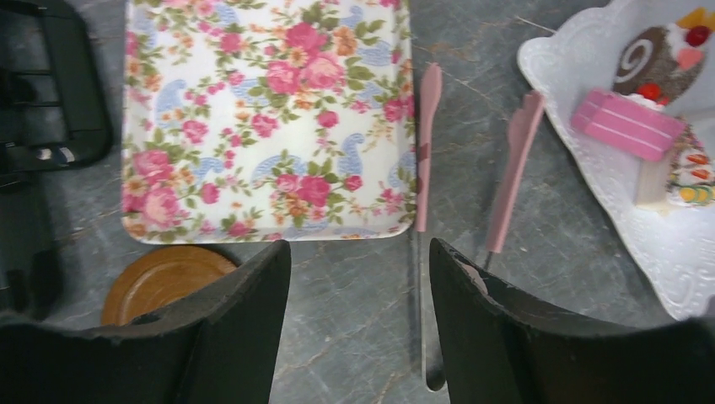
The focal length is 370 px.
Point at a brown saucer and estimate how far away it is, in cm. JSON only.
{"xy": [174, 269], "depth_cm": 25.9}
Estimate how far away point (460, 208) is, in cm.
28.7
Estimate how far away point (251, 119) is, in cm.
27.8
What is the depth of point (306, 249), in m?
0.276
